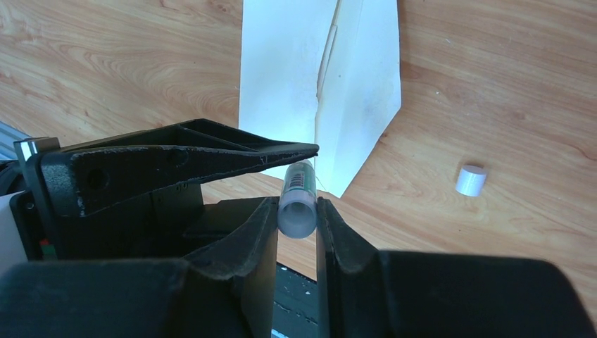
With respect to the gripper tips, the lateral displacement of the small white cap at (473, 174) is 15.4 centimeters right.
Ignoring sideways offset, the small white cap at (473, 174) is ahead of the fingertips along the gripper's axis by 7.4 centimeters.
